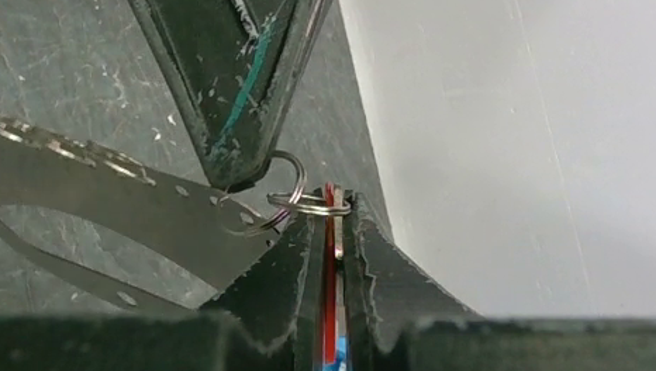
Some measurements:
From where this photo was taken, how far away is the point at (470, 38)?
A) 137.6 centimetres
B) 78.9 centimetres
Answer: B) 78.9 centimetres
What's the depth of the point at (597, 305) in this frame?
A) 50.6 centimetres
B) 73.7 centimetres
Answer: B) 73.7 centimetres
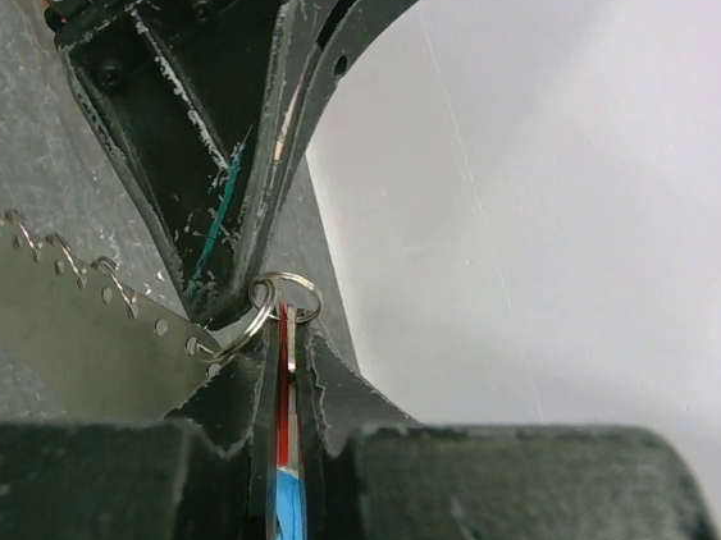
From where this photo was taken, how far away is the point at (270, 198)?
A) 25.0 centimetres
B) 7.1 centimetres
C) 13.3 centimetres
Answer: C) 13.3 centimetres
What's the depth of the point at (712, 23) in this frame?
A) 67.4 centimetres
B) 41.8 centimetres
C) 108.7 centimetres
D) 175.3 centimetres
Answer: A) 67.4 centimetres
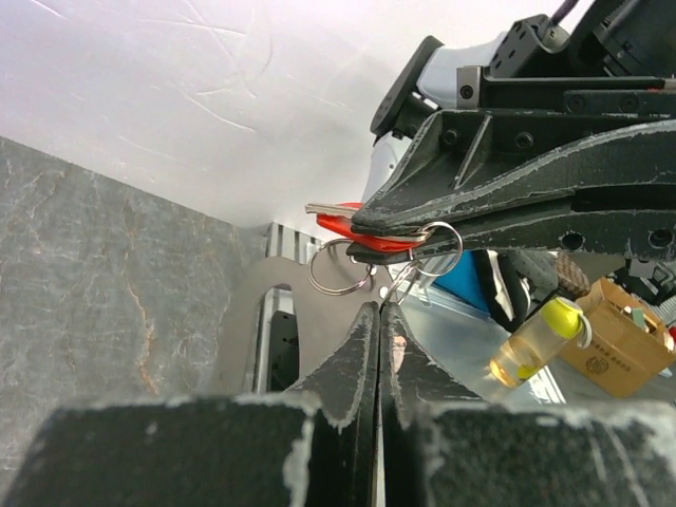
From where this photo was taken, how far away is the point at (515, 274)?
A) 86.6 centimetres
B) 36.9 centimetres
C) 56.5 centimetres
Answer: A) 86.6 centimetres
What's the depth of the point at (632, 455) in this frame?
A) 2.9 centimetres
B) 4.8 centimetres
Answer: A) 2.9 centimetres
